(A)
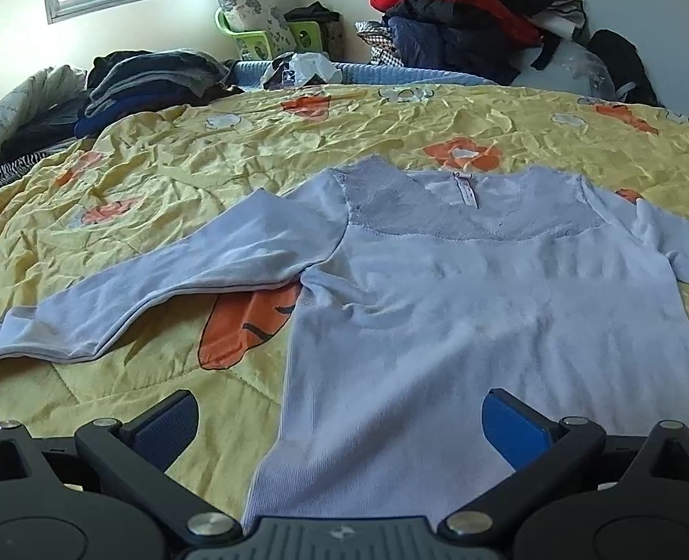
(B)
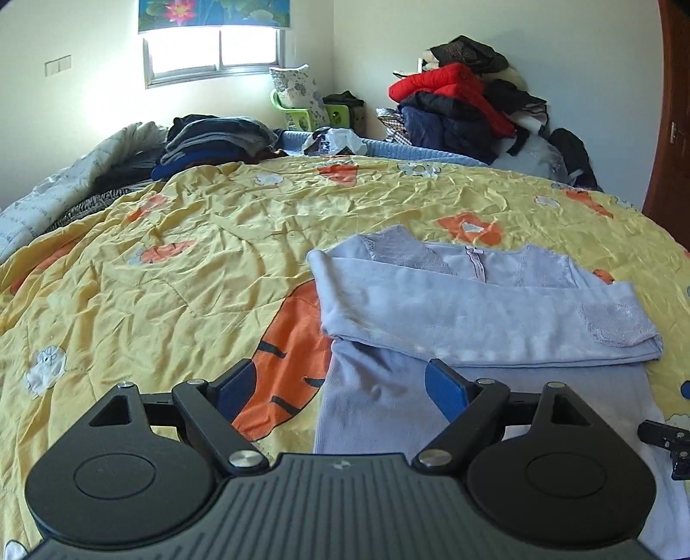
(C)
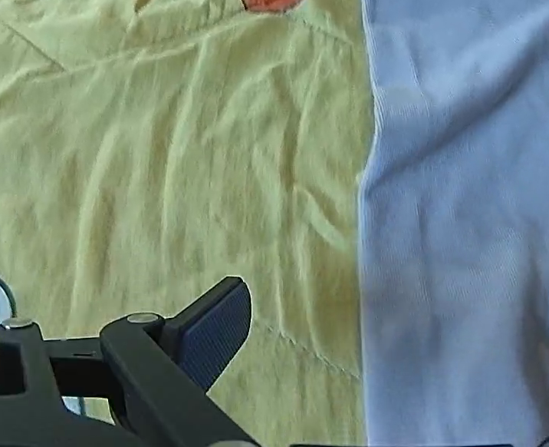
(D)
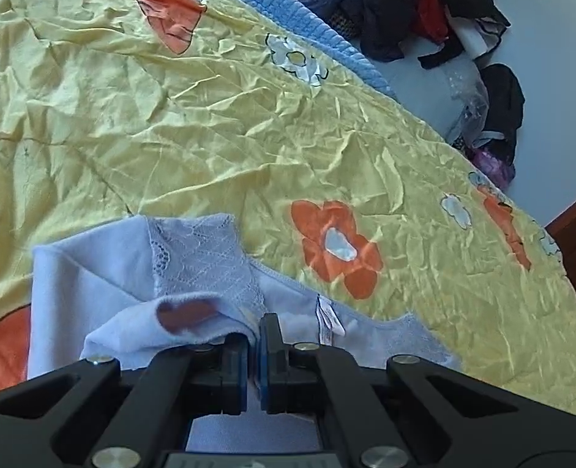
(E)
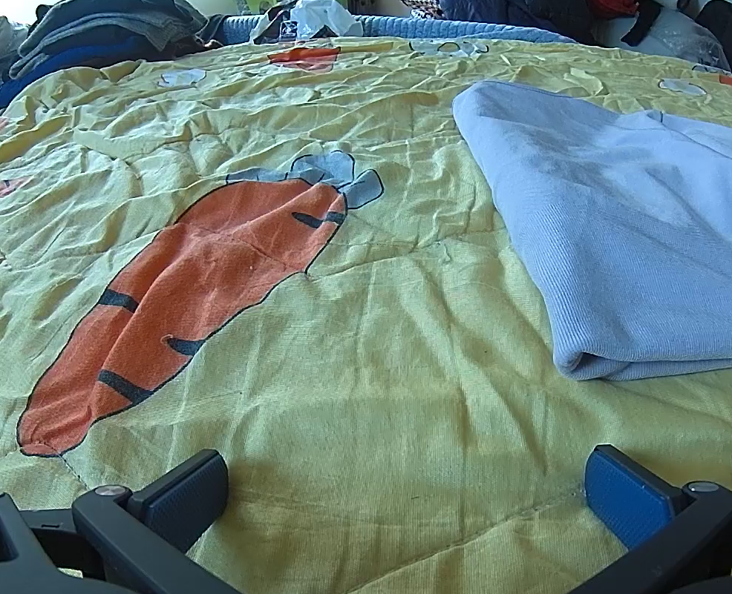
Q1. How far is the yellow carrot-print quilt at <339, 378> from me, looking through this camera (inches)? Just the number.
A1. 7.1

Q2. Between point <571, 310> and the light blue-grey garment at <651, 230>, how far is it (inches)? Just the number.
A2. 2.5

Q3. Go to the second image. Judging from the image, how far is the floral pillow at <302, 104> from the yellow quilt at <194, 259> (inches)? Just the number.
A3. 79.7

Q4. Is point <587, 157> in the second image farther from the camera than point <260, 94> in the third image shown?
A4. Yes.

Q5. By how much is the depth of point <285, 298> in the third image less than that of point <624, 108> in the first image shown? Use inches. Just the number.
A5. 20.4

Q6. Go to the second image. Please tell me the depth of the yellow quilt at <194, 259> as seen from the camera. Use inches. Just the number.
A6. 14.3

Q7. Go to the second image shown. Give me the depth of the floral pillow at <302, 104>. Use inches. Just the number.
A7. 77.5

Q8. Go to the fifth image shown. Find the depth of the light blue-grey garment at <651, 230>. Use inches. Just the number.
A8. 7.7

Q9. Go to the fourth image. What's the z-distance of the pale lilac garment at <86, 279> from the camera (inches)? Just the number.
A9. 8.5

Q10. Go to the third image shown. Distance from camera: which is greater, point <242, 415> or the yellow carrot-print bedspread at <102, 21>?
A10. yellow carrot-print bedspread at <102, 21>

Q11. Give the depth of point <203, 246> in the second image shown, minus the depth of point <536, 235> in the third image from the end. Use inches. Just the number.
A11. 7.8

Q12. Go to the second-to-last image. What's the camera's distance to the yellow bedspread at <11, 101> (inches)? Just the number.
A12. 9.9

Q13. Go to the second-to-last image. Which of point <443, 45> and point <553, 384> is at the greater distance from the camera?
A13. point <443, 45>

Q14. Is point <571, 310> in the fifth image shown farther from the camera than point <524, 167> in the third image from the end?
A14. No.

